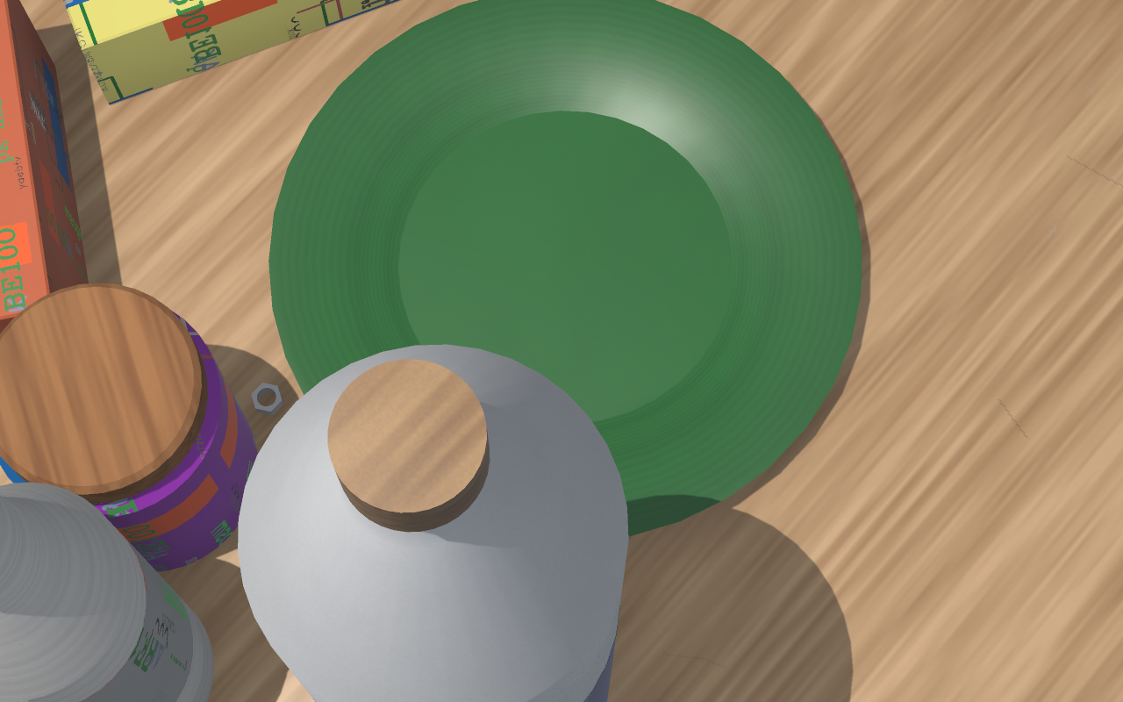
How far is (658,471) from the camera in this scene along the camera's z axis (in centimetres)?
68.5

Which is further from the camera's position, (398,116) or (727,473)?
(398,116)

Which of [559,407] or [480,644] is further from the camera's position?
[559,407]

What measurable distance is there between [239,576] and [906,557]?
0.747 ft

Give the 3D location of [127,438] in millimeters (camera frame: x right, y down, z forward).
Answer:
(-128, 26, 592)

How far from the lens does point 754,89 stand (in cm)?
72.8

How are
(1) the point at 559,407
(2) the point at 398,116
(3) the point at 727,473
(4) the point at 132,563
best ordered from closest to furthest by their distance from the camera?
1. (1) the point at 559,407
2. (4) the point at 132,563
3. (3) the point at 727,473
4. (2) the point at 398,116

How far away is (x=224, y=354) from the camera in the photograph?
0.71 metres

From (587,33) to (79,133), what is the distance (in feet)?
0.62

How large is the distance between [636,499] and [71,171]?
0.785ft

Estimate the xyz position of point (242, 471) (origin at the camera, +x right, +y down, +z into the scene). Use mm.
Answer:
(-105, 40, 663)

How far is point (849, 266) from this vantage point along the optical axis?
705 millimetres

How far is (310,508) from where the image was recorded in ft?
1.36

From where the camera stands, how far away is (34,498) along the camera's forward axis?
1.730 feet

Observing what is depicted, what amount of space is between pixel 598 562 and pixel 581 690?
6.5cm

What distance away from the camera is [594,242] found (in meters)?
0.72

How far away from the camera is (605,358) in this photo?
706 mm
